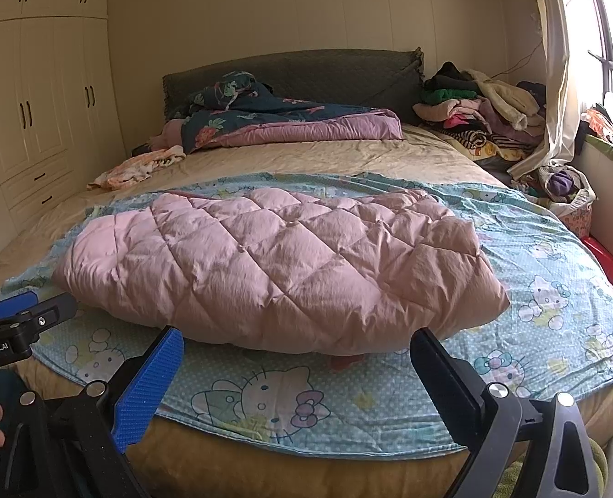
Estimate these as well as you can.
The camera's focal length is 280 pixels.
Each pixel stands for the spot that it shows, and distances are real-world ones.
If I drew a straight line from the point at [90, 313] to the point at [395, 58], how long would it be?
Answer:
239.2 cm
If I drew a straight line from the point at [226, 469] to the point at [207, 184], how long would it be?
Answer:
76.8 cm
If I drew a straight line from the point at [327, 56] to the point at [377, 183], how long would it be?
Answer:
174.3 cm
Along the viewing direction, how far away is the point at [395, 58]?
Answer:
176.4 cm
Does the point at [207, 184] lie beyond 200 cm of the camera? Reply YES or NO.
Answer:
NO
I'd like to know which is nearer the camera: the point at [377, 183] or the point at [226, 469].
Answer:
the point at [226, 469]
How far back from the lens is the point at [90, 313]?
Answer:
33.0 cm
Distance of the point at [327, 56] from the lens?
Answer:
183.0 cm
